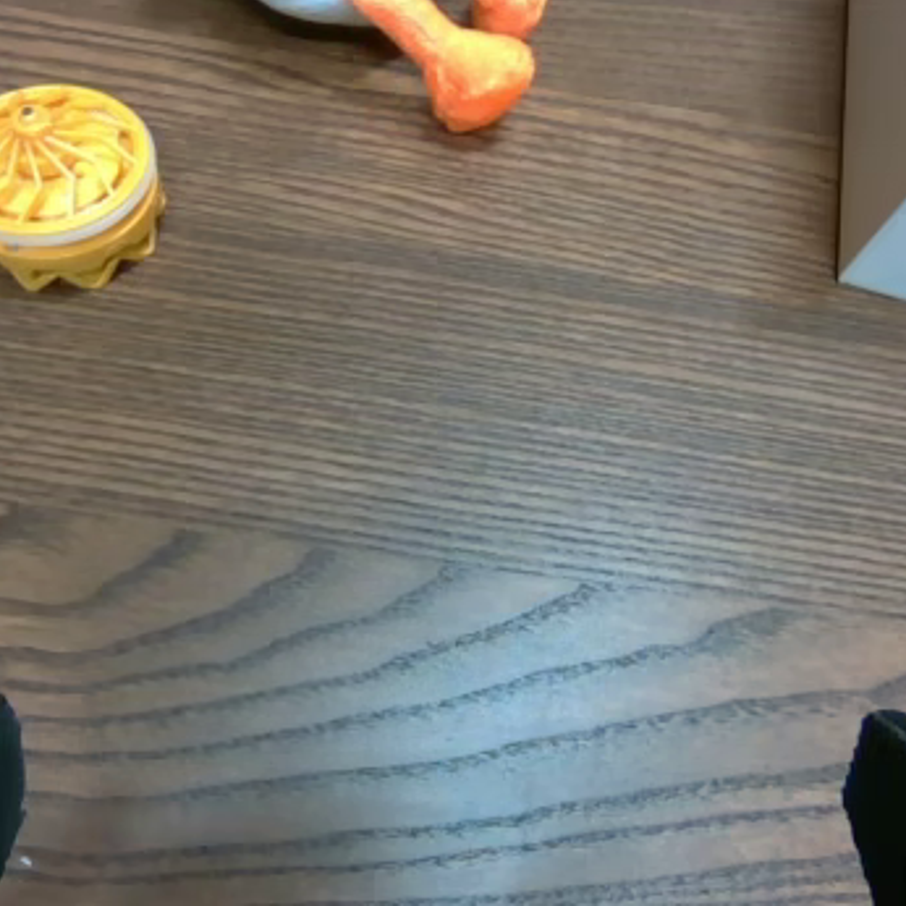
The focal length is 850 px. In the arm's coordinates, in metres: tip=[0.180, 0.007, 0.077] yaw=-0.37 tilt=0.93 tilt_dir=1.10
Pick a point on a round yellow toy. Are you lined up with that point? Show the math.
Round yellow toy: at (51, 187)
Spot straight below the gripper: (381, 795)
Gap right in the image ≈ -0.085 m
Gap up in the image ≈ 0.131 m
Image right, in the arm's axes = (cos(yaw), sin(yaw)) = (cos(-0.37), sin(-0.37)) = (0.932, -0.362)
Image up, in the arm's axes = (-sin(yaw), cos(yaw)) = (0.362, 0.932)
Move = gap right × image right + gap up × image up = -0.085 × (0.932, -0.362) + 0.131 × (0.362, 0.932) = (-0.032, 0.153) m
Goal = tip + move = (0.180, 0.007) + (-0.032, 0.153) = (0.148, 0.160) m
Length of the move = √((-0.032)² + 0.153²) = 0.156 m
Lined up (within 0.02 m)? 0.156 ≥ 0.02, so no
